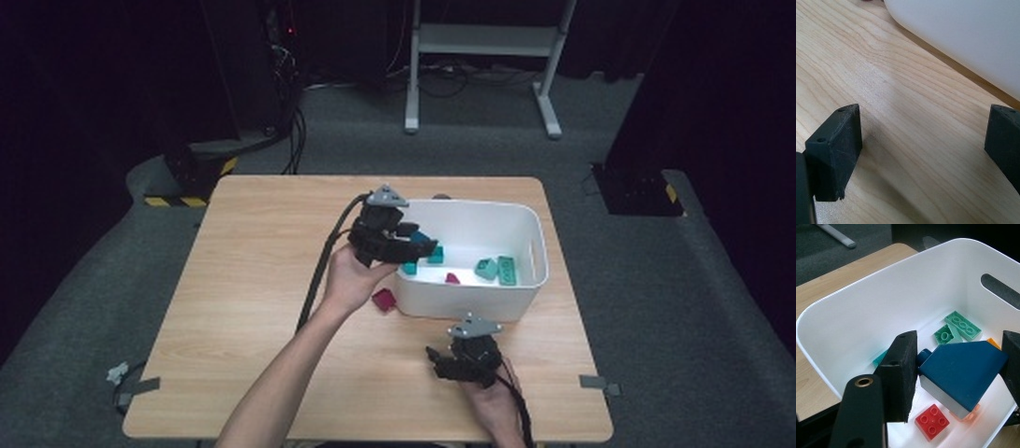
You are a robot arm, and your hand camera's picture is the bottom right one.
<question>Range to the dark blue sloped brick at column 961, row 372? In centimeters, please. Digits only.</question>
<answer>8.5</answer>
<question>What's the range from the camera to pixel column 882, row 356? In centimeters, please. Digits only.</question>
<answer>29.9</answer>
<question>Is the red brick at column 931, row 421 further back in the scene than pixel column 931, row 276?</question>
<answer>no</answer>
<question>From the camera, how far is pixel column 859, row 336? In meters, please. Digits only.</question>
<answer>0.258</answer>
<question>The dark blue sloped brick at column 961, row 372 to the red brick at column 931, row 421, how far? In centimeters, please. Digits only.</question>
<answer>18.7</answer>
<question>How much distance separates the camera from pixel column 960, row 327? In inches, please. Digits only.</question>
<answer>13.7</answer>
